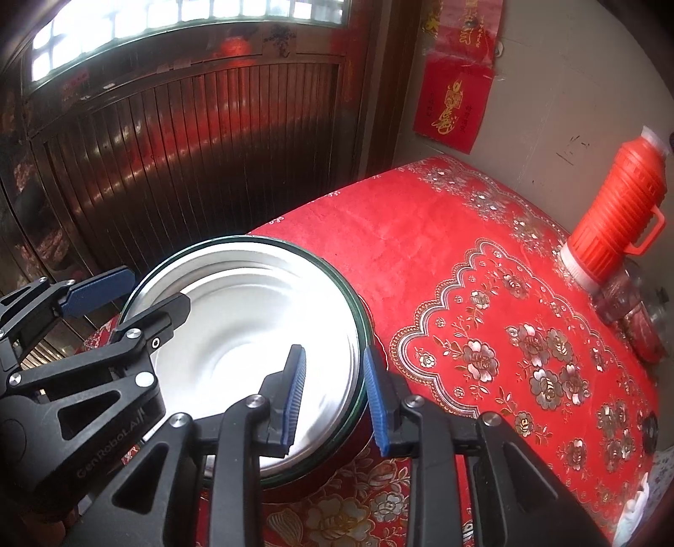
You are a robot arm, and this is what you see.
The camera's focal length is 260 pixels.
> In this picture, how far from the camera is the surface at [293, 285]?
Roughly 0.168 m.
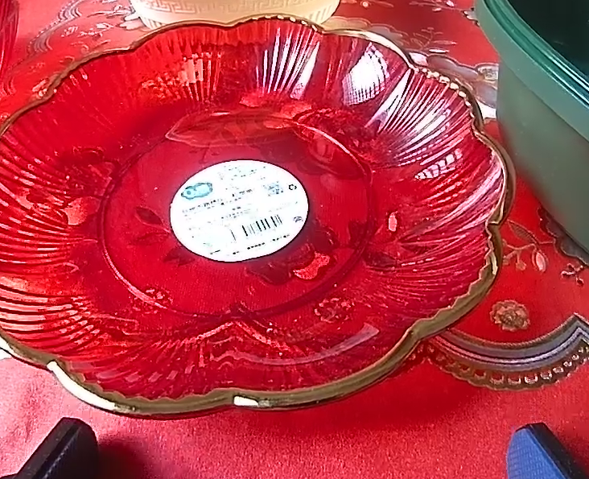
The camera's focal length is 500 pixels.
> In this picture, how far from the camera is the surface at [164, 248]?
Roughly 0.148 m.
